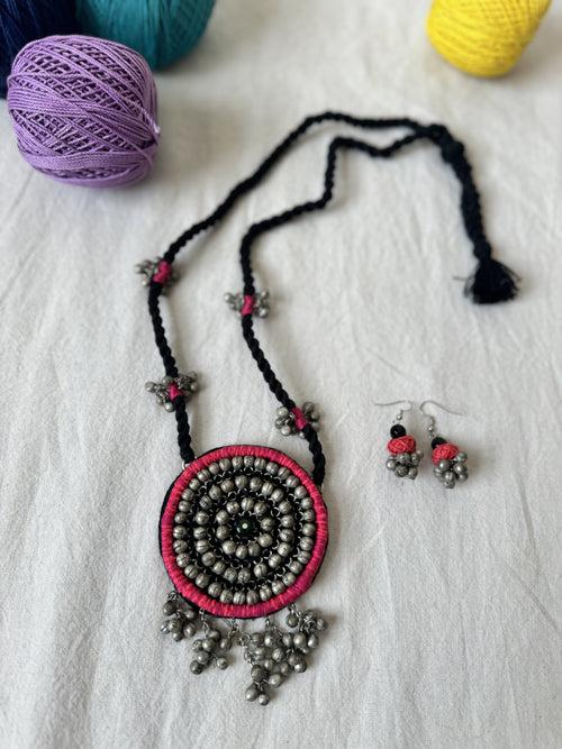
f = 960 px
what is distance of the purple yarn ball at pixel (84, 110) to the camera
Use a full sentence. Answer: In camera coordinates, the purple yarn ball at pixel (84, 110) has a depth of 0.444 metres.
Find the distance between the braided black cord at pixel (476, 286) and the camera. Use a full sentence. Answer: Looking through the camera, the braided black cord at pixel (476, 286) is about 0.487 metres away.
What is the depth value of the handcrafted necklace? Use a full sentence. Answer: The camera depth at the handcrafted necklace is 0.429 metres.
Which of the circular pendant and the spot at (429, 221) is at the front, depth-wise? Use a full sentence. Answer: Between the circular pendant and the spot at (429, 221), the one closer to the camera is the circular pendant.
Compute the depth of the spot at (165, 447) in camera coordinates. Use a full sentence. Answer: The spot at (165, 447) appears at a camera distance of 0.441 metres.
